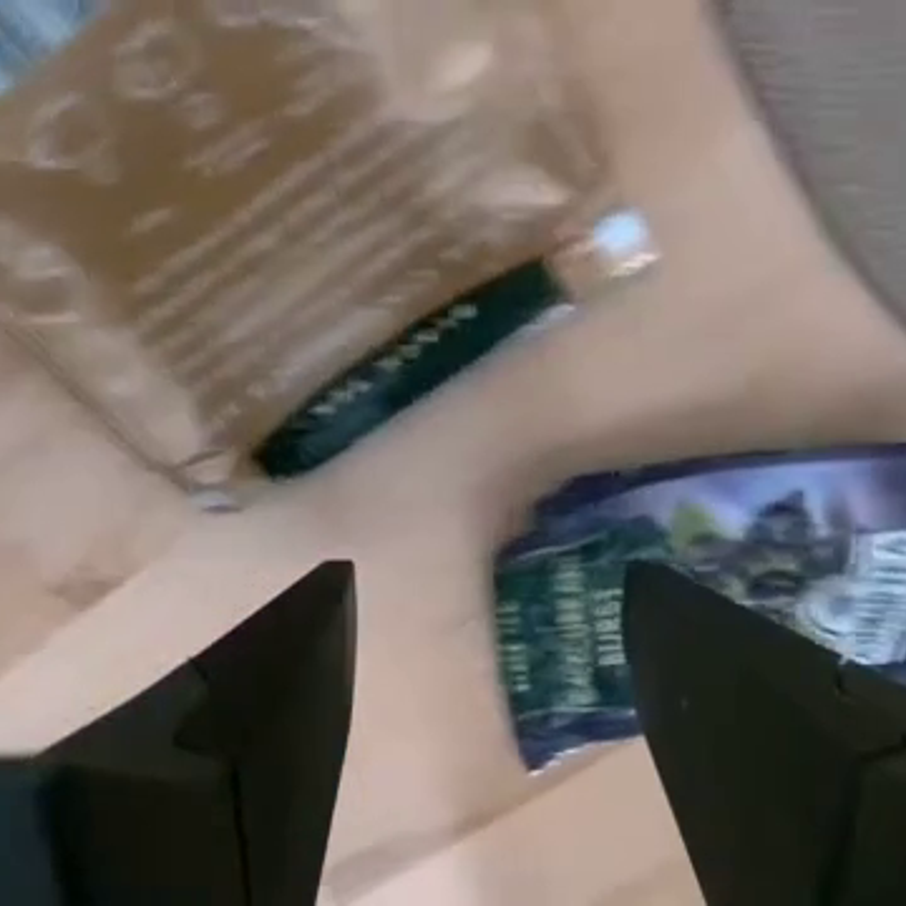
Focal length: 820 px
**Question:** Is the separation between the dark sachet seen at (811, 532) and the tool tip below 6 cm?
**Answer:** Yes

